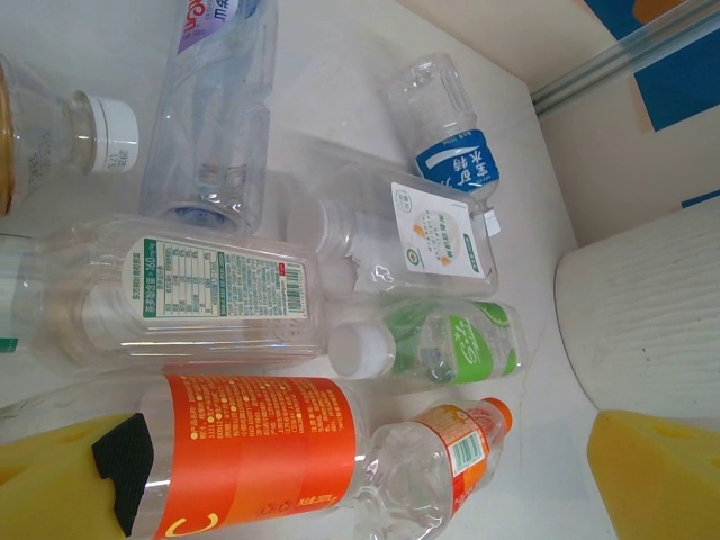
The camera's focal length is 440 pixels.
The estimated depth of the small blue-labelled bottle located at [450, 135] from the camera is 0.364 m.
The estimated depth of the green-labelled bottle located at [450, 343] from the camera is 0.271 m.
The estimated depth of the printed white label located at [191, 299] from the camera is 0.163 m.
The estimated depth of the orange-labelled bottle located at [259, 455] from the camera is 0.162 m.
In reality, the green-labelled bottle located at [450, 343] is 0.054 m wide.
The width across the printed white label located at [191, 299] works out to 0.026 m.
